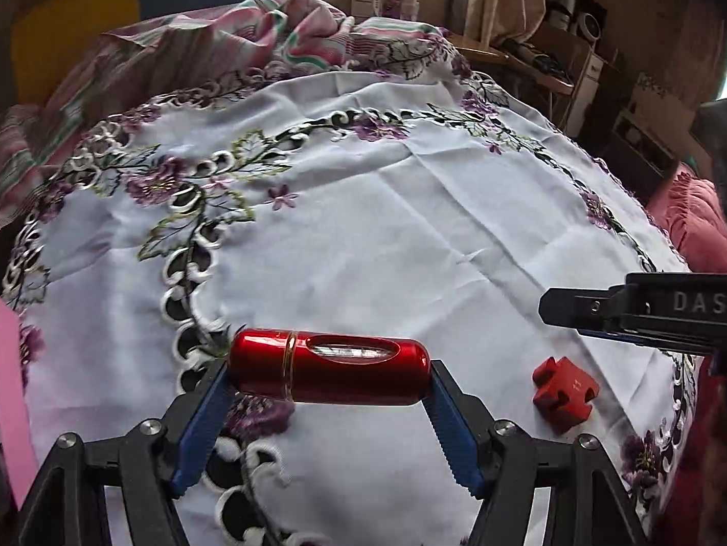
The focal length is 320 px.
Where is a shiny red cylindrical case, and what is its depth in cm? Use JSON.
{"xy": [296, 366], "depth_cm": 10.1}
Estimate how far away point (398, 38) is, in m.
0.372
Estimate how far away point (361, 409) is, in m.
0.148
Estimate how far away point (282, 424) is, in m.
0.142
